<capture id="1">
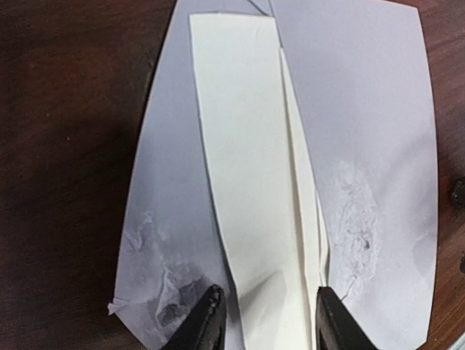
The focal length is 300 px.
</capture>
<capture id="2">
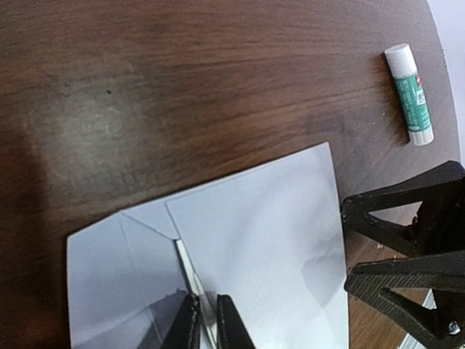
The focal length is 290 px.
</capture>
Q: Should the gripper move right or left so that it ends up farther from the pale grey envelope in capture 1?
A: left
